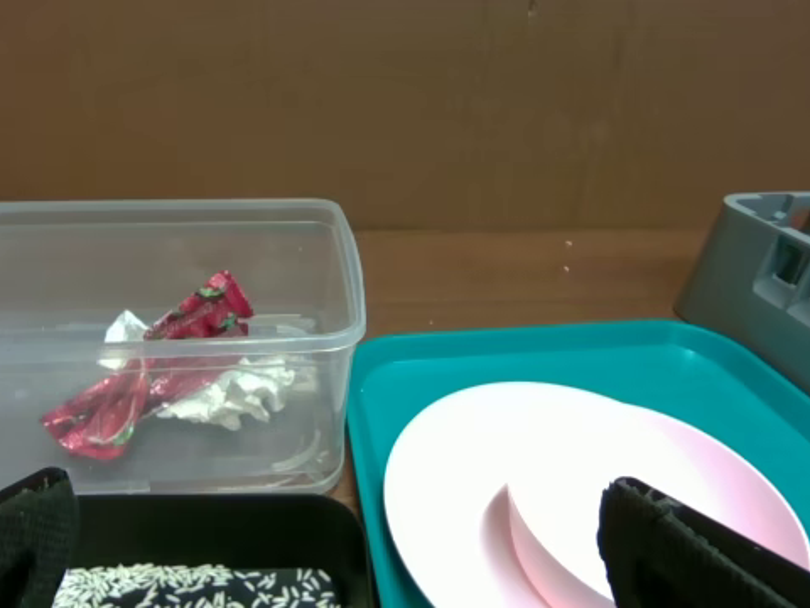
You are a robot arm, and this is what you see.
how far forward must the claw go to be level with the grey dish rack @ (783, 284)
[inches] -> Roughly 11.1 in ahead of the tips.
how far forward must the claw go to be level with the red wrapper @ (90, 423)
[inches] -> Roughly 5.7 in ahead of the tips.
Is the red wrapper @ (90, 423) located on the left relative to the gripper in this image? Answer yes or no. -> Yes
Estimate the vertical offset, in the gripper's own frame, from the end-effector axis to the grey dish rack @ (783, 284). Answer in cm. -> It's 8.4 cm down in the gripper's frame.
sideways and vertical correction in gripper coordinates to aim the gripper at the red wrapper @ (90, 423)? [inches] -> Shift 4.8 in left and 3.9 in down.
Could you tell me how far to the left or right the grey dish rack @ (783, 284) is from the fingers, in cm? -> 31.4 cm right or so.
